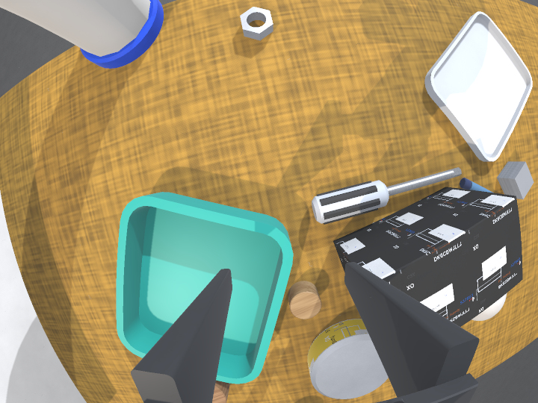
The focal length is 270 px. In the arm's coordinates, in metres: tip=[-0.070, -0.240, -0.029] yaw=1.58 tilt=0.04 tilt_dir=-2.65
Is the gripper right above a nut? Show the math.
Nut: pixel (253, 16)
Where the gripper would land: (285, 256)
Error right in the picture ≈ -0.018 m
Error up in the picture ≈ 0.198 m
Picture right, in the arm's axes = (cos(yaw), sin(yaw)) = (cos(1.58), sin(1.58)) = (-0.009, 1.000)
Picture up, in the arm's axes = (-sin(yaw), cos(yaw)) = (-1.000, -0.009)
Move = error right * picture right + error up * picture up = -0.018 * (-0.009, 1.000) + 0.198 * (-1.000, -0.009) = (-0.198, -0.020) m
New position = tip + move = (-0.070, -0.240) + (-0.198, -0.020) = (-0.268, -0.260) m
Length of the move = sqrt((-0.198)^2 + (-0.020)^2) = 0.199 m
Lined up (within 0.02 m)? 0.199 >= 0.02, so no
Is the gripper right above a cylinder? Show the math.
Cylinder: pixel (304, 300)
Where the gripper would land: (285, 256)
Error right in the picture ≈ 0.015 m
Error up in the picture ≈ -0.043 m
Picture right, in the arm's axes = (cos(yaw), sin(yaw)) = (cos(1.58), sin(1.58)) = (-0.009, 1.000)
Picture up, in the arm's axes = (-sin(yaw), cos(yaw)) = (-1.000, -0.009)
Move = error right * picture right + error up * picture up = 0.015 * (-0.009, 1.000) + (-0.043) * (-1.000, -0.009) = (0.043, 0.015) m
New position = tip + move = (-0.070, -0.240) + (0.043, 0.015) = (-0.027, -0.225) m
Length of the move = sqrt(0.043^2 + 0.015^2) = 0.046 m
Lined up (within 0.02 m)? 0.046 >= 0.02, so no
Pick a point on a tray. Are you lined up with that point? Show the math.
Tray: pixel (187, 263)
Where the gripper would land: (285, 256)
Error right in the picture ≈ -0.084 m
Error up in the picture ≈ -0.016 m
Picture right, in the arm's axes = (cos(yaw), sin(yaw)) = (cos(1.58), sin(1.58)) = (-0.009, 1.000)
Picture up, in the arm's axes = (-sin(yaw), cos(yaw)) = (-1.000, -0.009)
Move = error right * picture right + error up * picture up = -0.084 * (-0.009, 1.000) + (-0.016) * (-1.000, -0.009) = (0.017, -0.084) m
New position = tip + move = (-0.070, -0.240) + (0.017, -0.084) = (-0.053, -0.324) m
Length of the move = sqrt(0.017^2 + (-0.084)^2) = 0.086 m
Lined up (within 0.02 m)? 0.086 >= 0.02, so no
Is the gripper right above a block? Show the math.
Block: pixel (515, 179)
Where the gripper would land: (285, 256)
Error right in the picture ≈ 0.236 m
Error up in the picture ≈ 0.052 m
Picture right, in the arm's axes = (cos(yaw), sin(yaw)) = (cos(1.58), sin(1.58)) = (-0.009, 1.000)
Picture up, in the arm's axes = (-sin(yaw), cos(yaw)) = (-1.000, -0.009)
Move = error right * picture right + error up * picture up = 0.236 * (-0.009, 1.000) + 0.052 * (-1.000, -0.009) = (-0.054, 0.236) m
New position = tip + move = (-0.070, -0.240) + (-0.054, 0.236) = (-0.124, -0.004) m
Length of the move = sqrt((-0.054)^2 + 0.236^2) = 0.242 m
Lined up (within 0.02 m)? 0.242 >= 0.02, so no
